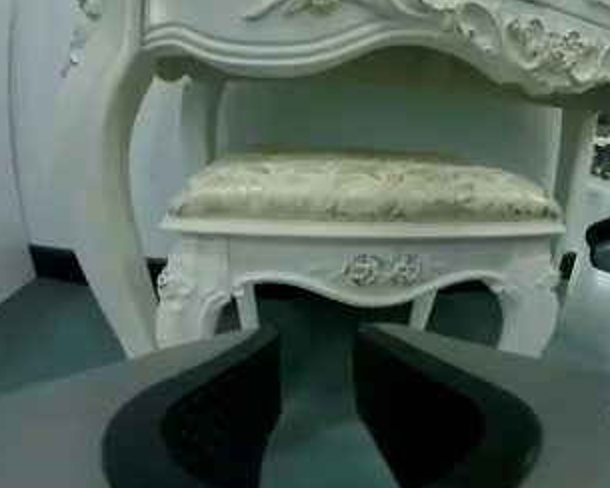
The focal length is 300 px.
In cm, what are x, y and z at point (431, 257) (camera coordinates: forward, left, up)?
(25.9, -11.2, -1.4)

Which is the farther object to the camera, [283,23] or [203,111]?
[203,111]

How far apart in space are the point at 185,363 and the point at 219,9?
27.7 cm

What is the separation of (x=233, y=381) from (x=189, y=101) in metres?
0.570

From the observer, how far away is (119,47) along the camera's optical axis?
0.774 feet

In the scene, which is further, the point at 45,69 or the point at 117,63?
the point at 45,69

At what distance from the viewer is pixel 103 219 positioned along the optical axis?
30.0 centimetres

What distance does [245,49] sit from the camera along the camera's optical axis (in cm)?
23.1

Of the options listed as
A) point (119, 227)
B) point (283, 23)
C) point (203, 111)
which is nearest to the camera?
point (283, 23)

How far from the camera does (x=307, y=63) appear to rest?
0.790 feet

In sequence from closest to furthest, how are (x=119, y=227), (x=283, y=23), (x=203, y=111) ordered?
(x=283, y=23) < (x=119, y=227) < (x=203, y=111)

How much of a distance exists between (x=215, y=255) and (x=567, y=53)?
0.469m

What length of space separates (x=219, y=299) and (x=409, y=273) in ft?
0.578

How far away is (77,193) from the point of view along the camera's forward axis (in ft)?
0.929

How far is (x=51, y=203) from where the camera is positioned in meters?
0.749

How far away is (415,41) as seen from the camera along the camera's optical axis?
9.69 inches

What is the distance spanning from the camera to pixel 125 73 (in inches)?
9.70

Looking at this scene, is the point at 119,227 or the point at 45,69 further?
the point at 45,69

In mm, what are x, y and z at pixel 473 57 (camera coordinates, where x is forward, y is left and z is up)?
(257, -183, 196)

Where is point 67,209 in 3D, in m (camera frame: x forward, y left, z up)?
(0.291, 0.269, 0.030)

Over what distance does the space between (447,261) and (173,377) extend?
25.0cm

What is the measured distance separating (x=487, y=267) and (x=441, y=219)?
3.07 inches

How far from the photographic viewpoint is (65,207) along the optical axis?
290mm
